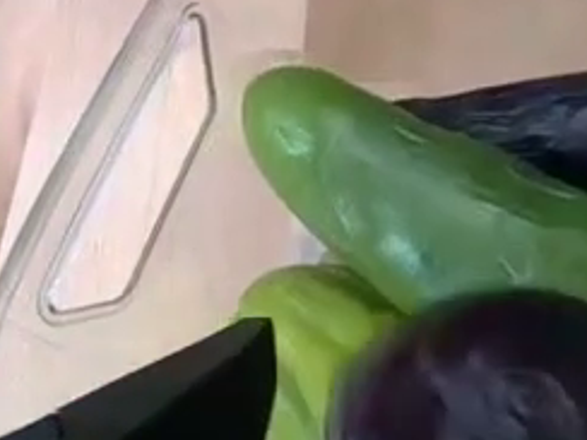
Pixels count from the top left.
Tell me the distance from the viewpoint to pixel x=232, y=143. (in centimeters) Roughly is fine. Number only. 28
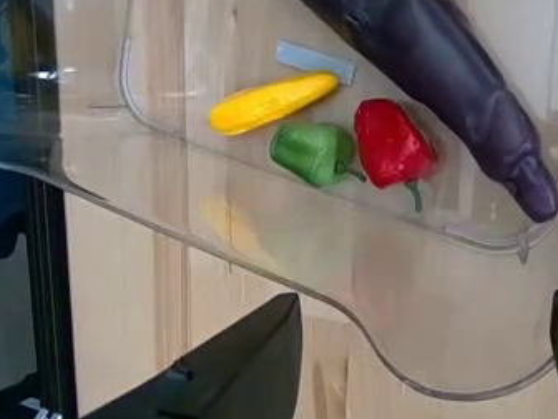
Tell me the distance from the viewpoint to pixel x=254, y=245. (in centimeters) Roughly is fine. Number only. 28
